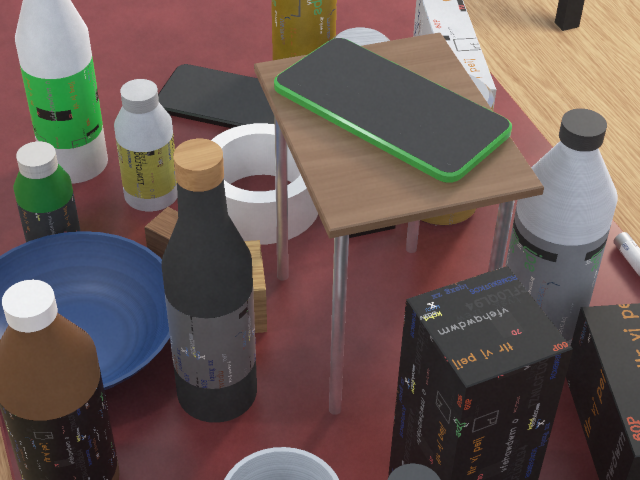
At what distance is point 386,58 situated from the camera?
2.631ft

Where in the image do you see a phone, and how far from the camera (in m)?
[394, 109], 0.747 m

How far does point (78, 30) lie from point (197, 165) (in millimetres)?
301

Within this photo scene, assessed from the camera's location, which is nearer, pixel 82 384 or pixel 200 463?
pixel 82 384

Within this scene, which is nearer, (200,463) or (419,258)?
(200,463)

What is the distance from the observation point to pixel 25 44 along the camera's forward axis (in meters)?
0.91

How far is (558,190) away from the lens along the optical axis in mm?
770

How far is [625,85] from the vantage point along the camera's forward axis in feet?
7.06

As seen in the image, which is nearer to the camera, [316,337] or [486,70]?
[316,337]

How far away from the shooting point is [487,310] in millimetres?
654

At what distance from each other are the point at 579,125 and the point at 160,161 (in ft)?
1.20

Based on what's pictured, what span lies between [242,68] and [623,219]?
96.2 cm

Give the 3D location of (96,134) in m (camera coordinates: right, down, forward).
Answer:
(-0.196, -0.093, 0.991)

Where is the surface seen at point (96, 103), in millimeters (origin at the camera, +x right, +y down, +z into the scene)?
(-193, -118, 976)

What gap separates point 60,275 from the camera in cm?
90.7

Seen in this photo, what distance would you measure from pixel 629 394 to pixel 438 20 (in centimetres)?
42.8

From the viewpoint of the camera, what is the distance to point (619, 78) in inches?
85.36

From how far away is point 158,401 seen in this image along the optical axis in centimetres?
83.8
